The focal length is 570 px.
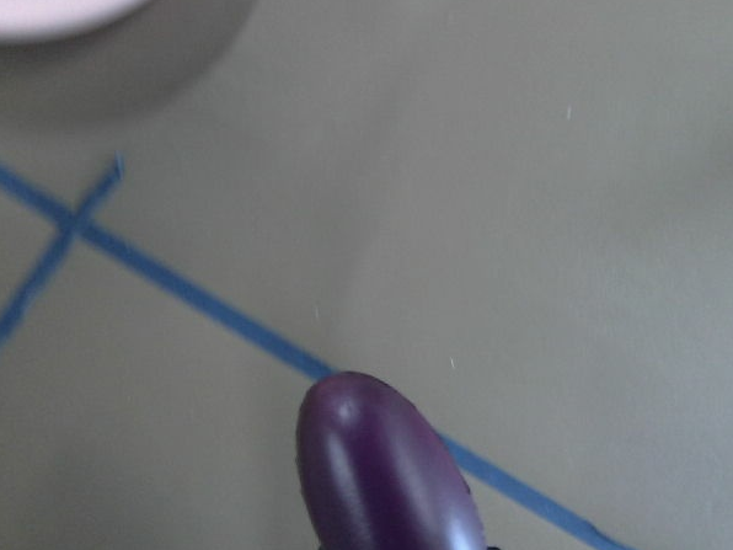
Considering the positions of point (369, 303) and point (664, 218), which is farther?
point (664, 218)

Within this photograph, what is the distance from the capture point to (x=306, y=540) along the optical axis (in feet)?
0.898

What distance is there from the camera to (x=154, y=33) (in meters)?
0.299

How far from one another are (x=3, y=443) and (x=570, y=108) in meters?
0.336

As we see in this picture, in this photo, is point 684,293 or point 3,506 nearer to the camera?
point 3,506

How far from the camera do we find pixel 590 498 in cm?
29.0

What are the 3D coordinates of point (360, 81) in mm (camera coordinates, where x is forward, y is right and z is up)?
(309, -3, 105)

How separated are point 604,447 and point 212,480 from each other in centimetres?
19.8

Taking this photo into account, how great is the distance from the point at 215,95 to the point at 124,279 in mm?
105

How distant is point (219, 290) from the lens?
0.284 metres

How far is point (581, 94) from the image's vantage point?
12.76 inches

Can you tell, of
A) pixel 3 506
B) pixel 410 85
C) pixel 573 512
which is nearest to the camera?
pixel 3 506

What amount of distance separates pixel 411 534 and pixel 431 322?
0.521 ft

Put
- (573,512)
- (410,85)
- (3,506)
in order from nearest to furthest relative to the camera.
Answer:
(3,506)
(573,512)
(410,85)

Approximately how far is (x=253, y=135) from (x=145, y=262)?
3.32 inches

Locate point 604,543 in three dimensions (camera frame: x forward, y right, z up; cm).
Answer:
(29.1, 12.1, -13.7)

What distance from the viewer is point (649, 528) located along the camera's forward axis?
292 mm

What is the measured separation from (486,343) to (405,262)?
60 mm

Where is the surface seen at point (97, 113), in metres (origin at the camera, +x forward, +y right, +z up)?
(0.288, -0.135, 0.081)

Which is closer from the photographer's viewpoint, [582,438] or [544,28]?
[582,438]

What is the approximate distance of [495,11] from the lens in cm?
32.6

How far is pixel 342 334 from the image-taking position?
0.288m

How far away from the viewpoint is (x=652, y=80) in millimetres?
332
